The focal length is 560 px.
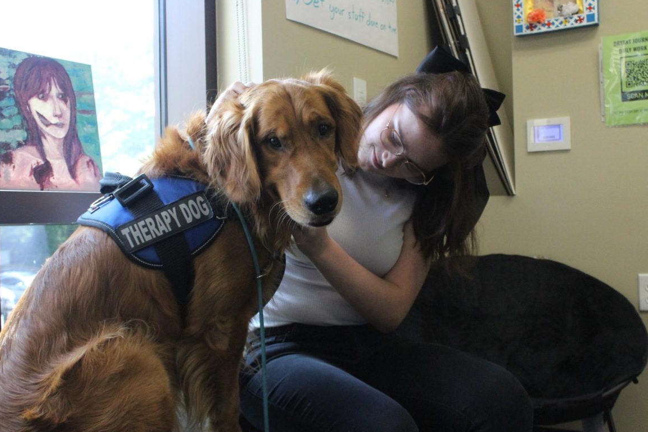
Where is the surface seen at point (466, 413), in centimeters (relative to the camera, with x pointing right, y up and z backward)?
(32, -44, -123)

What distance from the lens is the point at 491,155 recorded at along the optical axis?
2.51m

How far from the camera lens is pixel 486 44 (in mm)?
2891

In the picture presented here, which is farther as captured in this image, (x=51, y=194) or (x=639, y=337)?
(x=639, y=337)

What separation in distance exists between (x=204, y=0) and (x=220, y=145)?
884 millimetres

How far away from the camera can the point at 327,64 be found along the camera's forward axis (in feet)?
6.44

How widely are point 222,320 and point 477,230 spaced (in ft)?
5.95

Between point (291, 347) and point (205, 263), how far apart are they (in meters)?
0.36

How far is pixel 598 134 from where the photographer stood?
8.00 ft

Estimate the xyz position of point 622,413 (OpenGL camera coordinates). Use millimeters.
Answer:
(1273, -843, -2379)

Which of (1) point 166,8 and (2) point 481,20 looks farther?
(2) point 481,20

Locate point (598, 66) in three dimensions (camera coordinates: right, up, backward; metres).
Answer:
(1.20, 0.65, -2.44)

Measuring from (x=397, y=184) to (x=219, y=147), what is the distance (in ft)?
2.07

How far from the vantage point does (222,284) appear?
108cm

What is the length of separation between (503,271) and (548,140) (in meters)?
0.65

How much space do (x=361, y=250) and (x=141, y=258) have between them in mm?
601

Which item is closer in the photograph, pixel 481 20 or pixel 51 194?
pixel 51 194

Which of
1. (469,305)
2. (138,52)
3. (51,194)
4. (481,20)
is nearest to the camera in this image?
(51,194)

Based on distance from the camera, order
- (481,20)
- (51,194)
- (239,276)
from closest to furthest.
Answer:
(239,276)
(51,194)
(481,20)

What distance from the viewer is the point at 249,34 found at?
5.71ft

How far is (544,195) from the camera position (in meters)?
2.56

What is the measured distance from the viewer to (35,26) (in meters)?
1.46

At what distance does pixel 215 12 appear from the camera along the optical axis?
1.81m
